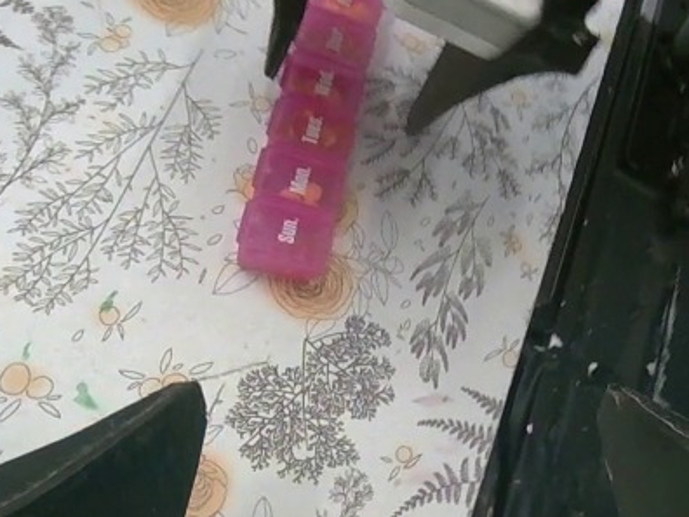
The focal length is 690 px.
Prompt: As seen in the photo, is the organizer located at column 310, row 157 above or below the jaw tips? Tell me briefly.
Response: The organizer located at column 310, row 157 appears above the jaw tips in the photo.

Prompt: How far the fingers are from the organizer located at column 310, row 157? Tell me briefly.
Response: 0.193 m, roughly.

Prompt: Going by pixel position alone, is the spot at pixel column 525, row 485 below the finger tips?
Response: Yes.

